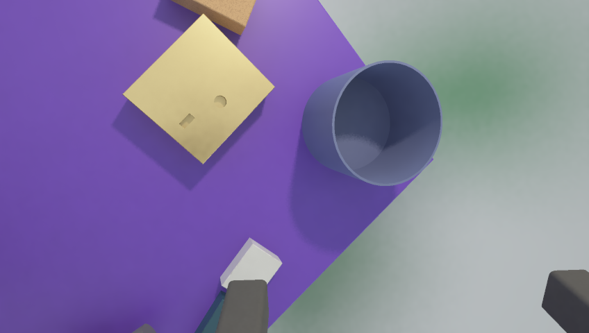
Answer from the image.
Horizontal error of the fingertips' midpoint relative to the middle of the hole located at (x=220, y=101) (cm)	7 cm
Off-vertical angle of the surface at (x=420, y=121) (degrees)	1 degree
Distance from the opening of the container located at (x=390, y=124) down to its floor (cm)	9 cm
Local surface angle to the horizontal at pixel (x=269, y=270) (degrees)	0 degrees
